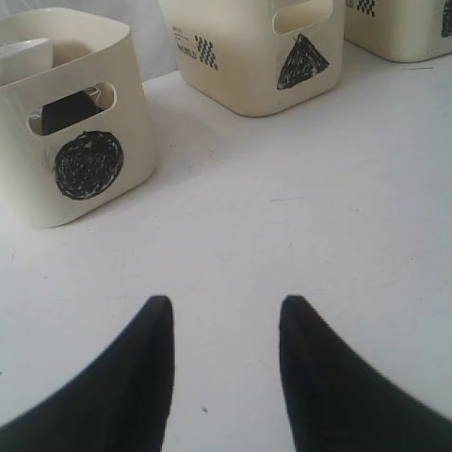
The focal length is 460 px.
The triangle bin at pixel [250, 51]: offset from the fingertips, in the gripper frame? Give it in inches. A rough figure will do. 1 right / 2 up / 16 forward
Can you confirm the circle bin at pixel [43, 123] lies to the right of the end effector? No.
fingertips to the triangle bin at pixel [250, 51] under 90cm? Yes.
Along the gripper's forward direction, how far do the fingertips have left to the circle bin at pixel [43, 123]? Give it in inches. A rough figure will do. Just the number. 11
